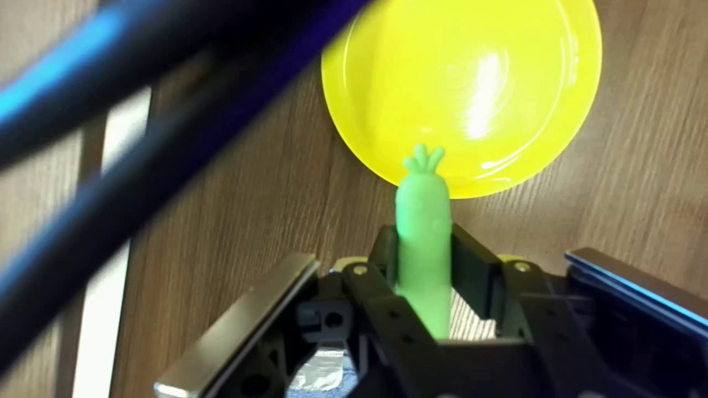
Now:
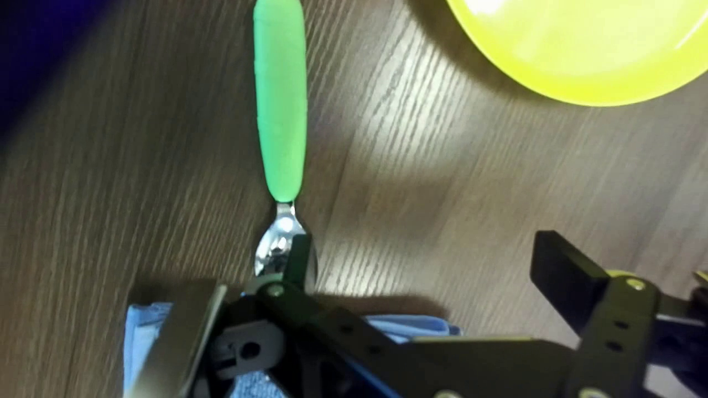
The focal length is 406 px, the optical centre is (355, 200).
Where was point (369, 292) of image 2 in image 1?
hidden
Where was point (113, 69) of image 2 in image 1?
[193, 207]
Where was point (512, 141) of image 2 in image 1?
hidden
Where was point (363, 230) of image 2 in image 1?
hidden
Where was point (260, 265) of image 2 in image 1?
hidden
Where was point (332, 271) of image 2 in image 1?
hidden
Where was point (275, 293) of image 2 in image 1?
on the gripper
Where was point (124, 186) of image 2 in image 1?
[201, 268]
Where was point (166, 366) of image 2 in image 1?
on the gripper
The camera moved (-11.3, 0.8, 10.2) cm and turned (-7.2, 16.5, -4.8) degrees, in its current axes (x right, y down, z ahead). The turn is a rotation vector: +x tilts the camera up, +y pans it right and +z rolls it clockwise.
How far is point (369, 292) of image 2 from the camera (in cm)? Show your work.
Same point in image 1: hidden, so can't triangulate
Depth by eye ≈ 21.4 cm
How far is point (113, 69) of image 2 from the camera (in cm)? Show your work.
Same point in image 1: (193, 207)
Lens distortion: small
With the camera's turn undone = (193, 207) rotated by (7.2, -16.5, 4.8) degrees = (35, 130)
Disparity in x = 35 − 113 = -78 px
Pixels from centre = 35 − 355 = -320 px
Depth = (focal length × move right − pixels from centre × move ahead) / disparity = (406 × (-11.3) − (-320) × 10.2) / (-78) = (-4587.8 − (-3264)) / (-78) = -1323.8 / (-78) = 17.0 cm
